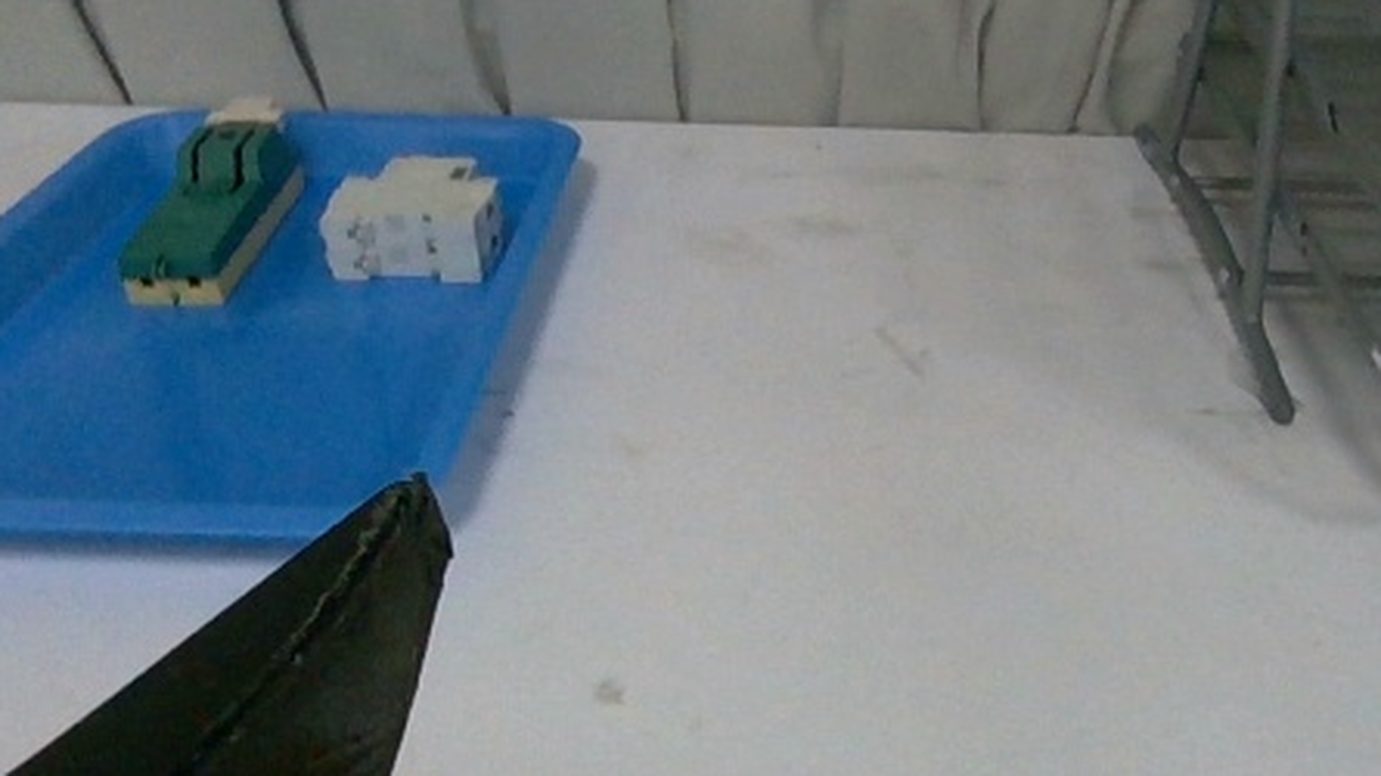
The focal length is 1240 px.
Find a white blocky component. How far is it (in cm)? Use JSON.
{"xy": [426, 215], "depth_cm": 59.5}
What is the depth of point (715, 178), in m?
0.71
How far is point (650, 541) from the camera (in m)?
0.47
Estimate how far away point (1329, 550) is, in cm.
47.3
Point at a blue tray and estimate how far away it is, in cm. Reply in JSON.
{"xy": [20, 401], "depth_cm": 52.5}
